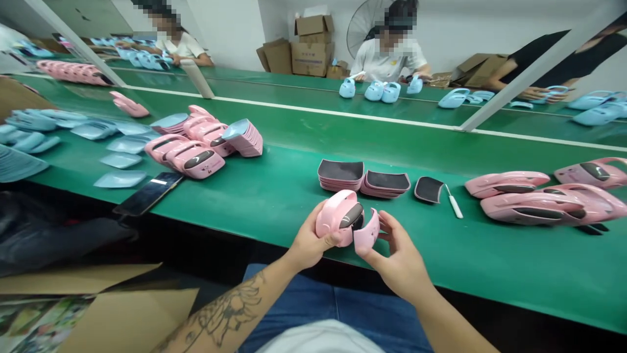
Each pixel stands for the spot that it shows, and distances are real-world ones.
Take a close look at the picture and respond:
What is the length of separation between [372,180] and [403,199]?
12.2 centimetres

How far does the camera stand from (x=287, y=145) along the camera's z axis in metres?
0.572

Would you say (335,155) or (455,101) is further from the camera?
(455,101)

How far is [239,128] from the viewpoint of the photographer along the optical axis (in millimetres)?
451

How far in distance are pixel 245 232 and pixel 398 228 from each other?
0.315m

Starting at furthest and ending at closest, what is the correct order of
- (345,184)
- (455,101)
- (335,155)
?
(455,101)
(335,155)
(345,184)

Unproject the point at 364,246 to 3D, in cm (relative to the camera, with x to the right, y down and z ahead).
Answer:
(7.7, 13.8, 23.2)

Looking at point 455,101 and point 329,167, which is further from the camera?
point 455,101

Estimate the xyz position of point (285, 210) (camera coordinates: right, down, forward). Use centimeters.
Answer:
(-6.8, 10.9, 37.8)

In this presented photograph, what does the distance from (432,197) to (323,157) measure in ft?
1.148

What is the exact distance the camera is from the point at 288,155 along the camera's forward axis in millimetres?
538

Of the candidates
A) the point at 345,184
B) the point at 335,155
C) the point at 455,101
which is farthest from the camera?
the point at 455,101

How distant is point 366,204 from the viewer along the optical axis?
40.4 centimetres

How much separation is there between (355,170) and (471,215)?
34.3cm

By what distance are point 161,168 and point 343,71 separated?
9.310 ft

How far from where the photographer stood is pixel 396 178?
41.4 centimetres

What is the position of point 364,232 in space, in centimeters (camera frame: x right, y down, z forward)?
(7.8, 11.2, 23.7)

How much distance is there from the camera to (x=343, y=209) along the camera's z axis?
280 mm

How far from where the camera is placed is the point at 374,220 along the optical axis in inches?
10.50

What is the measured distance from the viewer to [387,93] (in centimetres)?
85.2

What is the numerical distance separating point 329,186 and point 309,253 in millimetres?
197

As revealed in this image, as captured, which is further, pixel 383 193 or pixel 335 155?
pixel 335 155

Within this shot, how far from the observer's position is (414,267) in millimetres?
225
